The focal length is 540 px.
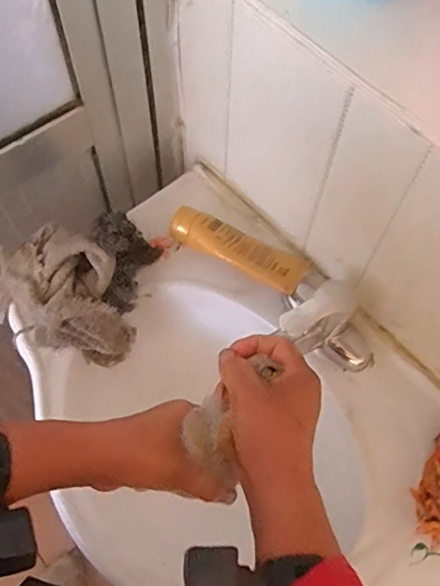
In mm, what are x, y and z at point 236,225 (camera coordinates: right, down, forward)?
(23, -92, 747)

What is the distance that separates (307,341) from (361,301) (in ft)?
0.308

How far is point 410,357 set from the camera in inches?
25.64

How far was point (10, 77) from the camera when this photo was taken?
1.838 feet

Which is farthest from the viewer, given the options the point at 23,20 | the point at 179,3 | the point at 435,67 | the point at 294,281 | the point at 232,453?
the point at 294,281

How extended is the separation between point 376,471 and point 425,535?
0.078 metres

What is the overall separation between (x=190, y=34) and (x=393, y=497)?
55.8cm

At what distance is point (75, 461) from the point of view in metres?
0.363

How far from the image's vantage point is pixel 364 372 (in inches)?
25.12

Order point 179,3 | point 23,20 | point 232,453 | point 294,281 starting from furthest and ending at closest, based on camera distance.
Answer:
point 294,281
point 179,3
point 23,20
point 232,453

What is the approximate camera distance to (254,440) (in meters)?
0.367

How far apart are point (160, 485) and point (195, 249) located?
0.369 m

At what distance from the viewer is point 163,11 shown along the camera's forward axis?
0.601m

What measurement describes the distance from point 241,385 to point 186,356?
1.047 feet

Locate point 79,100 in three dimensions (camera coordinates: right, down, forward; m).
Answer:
(-0.163, -0.223, 0.636)

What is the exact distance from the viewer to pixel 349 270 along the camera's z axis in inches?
25.44

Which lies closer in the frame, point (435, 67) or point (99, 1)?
point (435, 67)

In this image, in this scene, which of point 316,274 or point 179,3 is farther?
point 316,274

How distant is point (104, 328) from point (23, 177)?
0.209 meters

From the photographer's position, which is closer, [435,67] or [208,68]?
[435,67]

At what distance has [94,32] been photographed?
1.903 feet

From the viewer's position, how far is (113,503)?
1.913 ft

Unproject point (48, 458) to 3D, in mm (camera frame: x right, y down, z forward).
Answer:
(-113, 109, 354)
